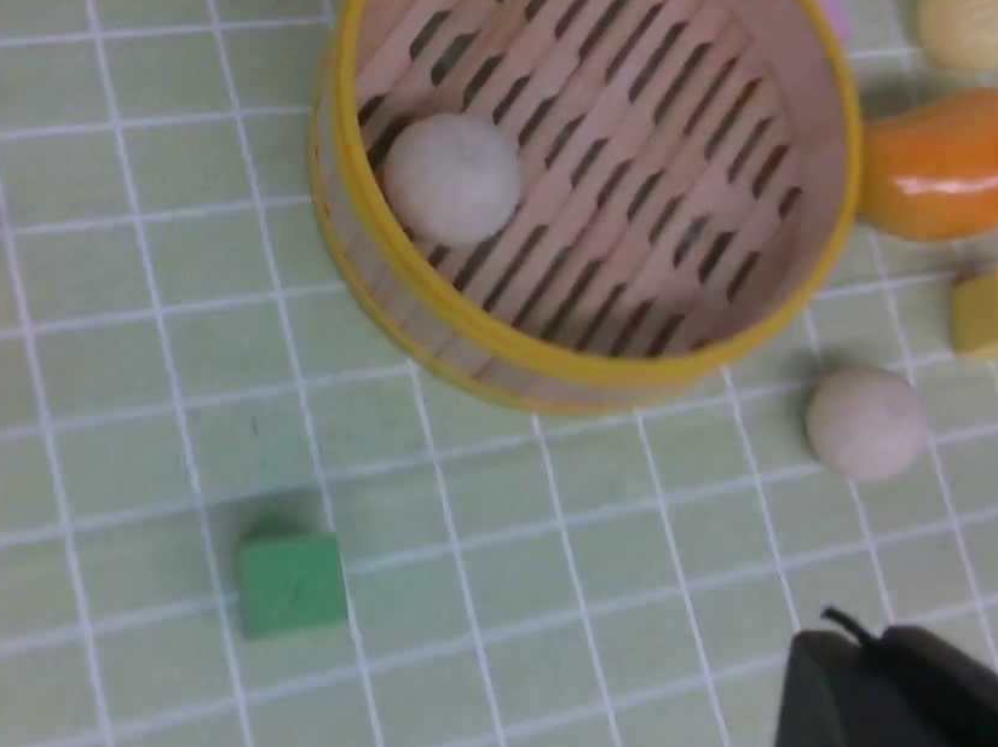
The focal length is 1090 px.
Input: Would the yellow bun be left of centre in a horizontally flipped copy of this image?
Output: yes
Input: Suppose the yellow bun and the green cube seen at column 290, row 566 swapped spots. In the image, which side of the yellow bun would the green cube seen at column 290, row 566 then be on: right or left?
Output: right
